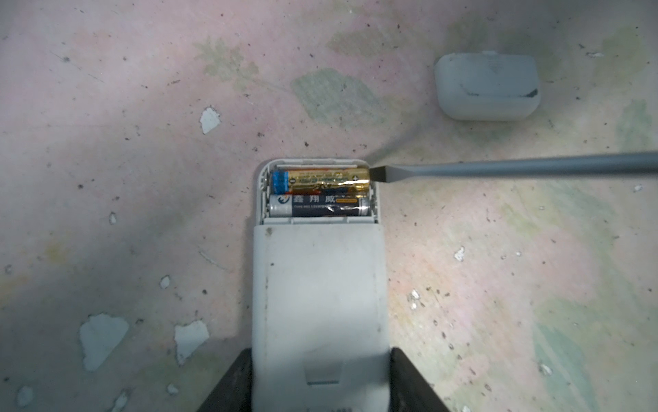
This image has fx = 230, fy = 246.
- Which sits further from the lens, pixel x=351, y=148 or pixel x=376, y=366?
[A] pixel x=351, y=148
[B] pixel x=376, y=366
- [A] pixel x=351, y=148
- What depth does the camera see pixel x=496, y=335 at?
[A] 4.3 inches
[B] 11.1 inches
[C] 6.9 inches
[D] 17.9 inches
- [A] 4.3 inches
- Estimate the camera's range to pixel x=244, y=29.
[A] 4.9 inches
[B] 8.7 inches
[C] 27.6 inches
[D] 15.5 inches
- [A] 4.9 inches
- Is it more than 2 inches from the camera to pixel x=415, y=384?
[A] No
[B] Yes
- [B] Yes
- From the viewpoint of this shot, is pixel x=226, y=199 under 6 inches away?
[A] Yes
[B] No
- [A] Yes
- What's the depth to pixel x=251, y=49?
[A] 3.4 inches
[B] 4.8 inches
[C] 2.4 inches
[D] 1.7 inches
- [B] 4.8 inches
